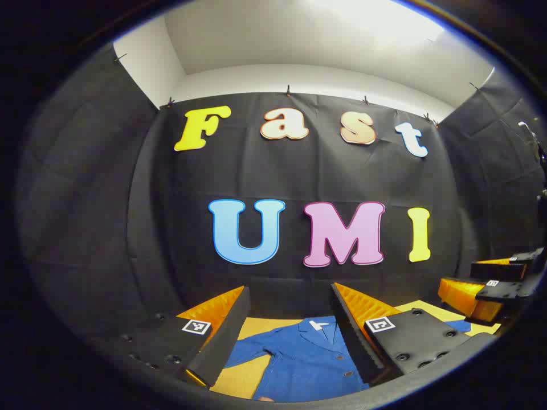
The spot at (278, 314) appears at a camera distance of 28.0 inches.
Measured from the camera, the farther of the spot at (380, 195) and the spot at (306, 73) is the spot at (306, 73).
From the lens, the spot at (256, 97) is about 36.7 inches away.
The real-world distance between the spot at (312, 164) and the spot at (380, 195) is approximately 14.7 inches.
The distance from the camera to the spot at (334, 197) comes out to 30.9 inches.
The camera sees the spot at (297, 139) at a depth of 33.5 inches.
